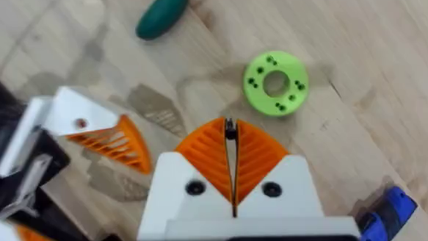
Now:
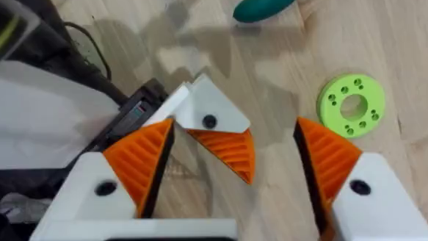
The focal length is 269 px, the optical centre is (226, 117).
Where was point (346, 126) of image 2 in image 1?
[277, 104]
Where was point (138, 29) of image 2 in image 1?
[66, 74]
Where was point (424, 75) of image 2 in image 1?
[338, 33]
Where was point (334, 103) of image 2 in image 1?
[256, 86]
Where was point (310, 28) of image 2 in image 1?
[211, 25]
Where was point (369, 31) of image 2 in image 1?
[267, 11]
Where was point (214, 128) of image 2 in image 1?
[87, 129]
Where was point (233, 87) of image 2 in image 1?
[162, 99]
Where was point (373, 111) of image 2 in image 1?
[296, 82]
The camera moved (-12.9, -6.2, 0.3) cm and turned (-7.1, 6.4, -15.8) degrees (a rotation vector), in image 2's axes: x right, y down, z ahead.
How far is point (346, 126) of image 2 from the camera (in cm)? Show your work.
In image 1: (277, 104)
Lens distortion: small
With the camera's turn undone = (277, 104) rotated by (7.1, -6.4, 15.8) degrees = (253, 81)
Disparity in x = 253 - 346 = -93 px
Pixels from centre = 253 - 226 = 27 px
Depth = (focal length * move right - pixels from centre * move ahead) / disparity = (269 * (-12.9) - 27 * 0.3) / (-93) = (-3470.1 - 8.1) / (-93) = -3478.2 / (-93) = 37.4 cm
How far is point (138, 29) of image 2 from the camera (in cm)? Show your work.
In image 1: (66, 74)
Lens distortion: small
With the camera's turn undone = (66, 74) rotated by (7.1, -6.4, 15.8) degrees = (40, -17)
Disparity in x = 40 - 138 = -98 px
Pixels from centre = 40 - 226 = -186 px
Depth = (focal length * move right - pixels from centre * move ahead) / disparity = (269 * (-12.9) - (-186) * 0.3) / (-98) = (-3470.1 - (-55.8)) / (-98) = -3414.3 / (-98) = 34.8 cm
